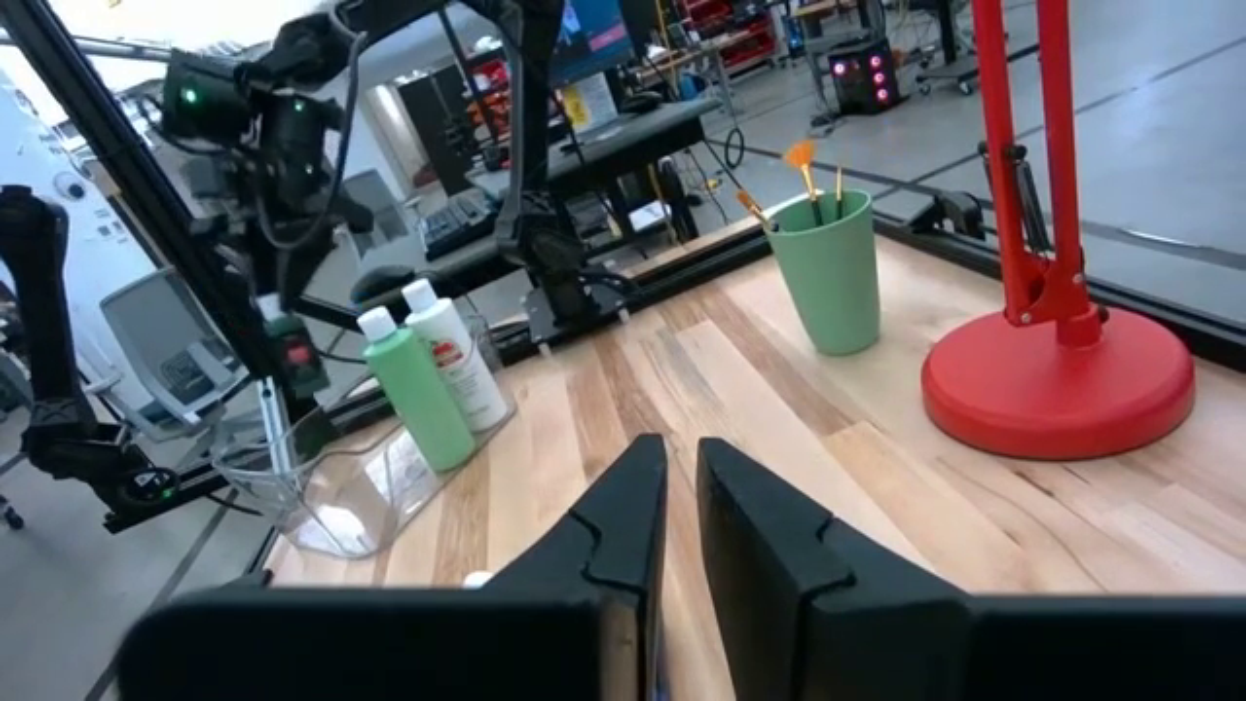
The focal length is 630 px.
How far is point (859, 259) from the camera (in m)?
0.499
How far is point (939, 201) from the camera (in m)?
0.648
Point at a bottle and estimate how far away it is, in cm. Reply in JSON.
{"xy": [396, 353], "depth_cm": 56.6}
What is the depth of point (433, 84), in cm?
406.2
